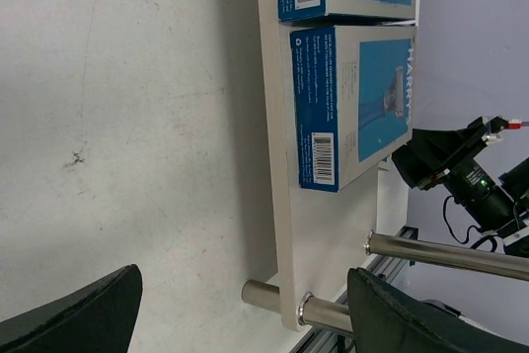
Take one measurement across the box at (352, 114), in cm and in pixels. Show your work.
Real size ≈ 11.0 cm
Opposite edges: (352, 27), (352, 180)
Apparent size = 180 − 27 = 153 px
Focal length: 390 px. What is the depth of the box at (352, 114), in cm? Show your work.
Depth = focal length × real size / apparent size = 390 × 11.0 / 153 = 28.0 cm
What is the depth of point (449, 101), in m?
0.775
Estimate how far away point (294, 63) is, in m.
0.270
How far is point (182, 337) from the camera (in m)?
0.319
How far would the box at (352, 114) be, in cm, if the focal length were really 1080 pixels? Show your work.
Depth = focal length × real size / apparent size = 1080 × 11.0 / 153 = 77.6 cm
